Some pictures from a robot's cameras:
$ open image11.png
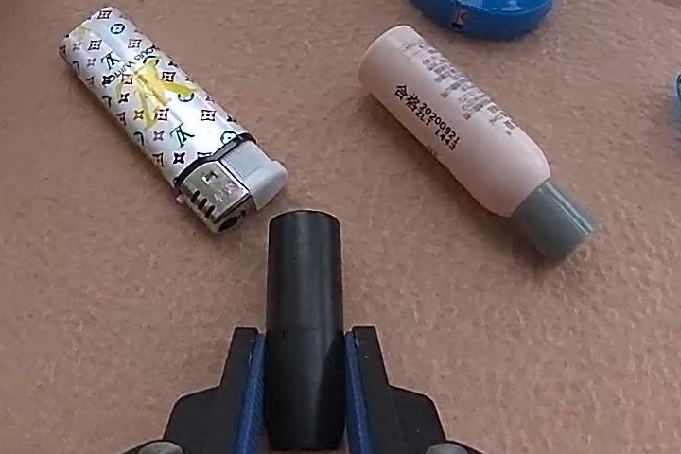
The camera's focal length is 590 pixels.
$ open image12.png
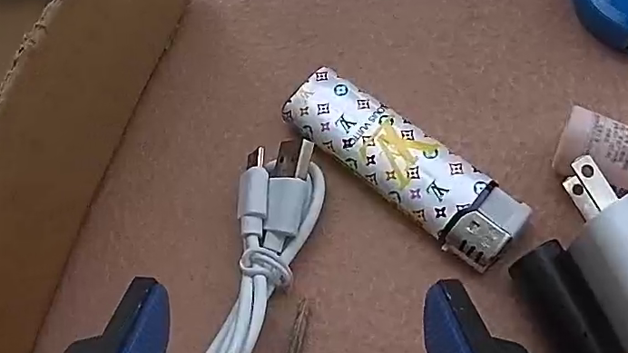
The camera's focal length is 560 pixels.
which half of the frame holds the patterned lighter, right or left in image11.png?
left
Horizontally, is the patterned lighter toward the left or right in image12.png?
right
